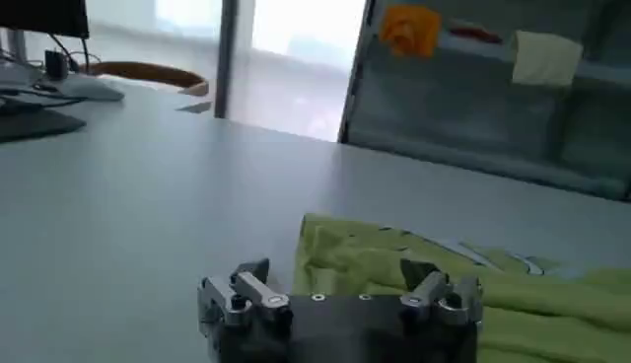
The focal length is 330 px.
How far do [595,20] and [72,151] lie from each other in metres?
1.799

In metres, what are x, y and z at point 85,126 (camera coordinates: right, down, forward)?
(-0.323, -0.082, 0.451)

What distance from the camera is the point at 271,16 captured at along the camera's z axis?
1626mm

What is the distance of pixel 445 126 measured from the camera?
4.884 feet

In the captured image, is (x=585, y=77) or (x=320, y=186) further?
(x=585, y=77)

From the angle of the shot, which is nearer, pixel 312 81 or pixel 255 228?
pixel 255 228

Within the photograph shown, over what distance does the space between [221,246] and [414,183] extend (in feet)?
1.054

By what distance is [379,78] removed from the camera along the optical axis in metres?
1.461

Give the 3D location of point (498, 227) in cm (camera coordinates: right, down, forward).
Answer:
(21.4, 4.9, 38.2)

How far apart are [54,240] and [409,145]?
1084 mm

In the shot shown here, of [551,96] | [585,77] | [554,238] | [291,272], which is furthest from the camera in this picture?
[551,96]

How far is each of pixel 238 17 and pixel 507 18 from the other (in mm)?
1246

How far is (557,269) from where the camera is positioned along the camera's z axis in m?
0.304

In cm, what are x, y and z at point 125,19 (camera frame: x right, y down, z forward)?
(-102.2, -89.1, 172.7)

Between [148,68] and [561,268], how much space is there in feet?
6.304

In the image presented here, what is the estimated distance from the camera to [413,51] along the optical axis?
1.061m

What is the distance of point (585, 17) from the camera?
4.321 feet

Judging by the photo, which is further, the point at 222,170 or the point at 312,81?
the point at 312,81

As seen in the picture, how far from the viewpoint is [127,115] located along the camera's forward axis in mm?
544

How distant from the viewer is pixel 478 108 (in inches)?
57.20

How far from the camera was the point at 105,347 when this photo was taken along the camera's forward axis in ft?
0.504

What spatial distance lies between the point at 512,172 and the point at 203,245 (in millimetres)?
1220

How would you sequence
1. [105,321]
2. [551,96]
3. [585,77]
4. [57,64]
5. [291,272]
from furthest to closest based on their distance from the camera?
[551,96]
[585,77]
[57,64]
[291,272]
[105,321]
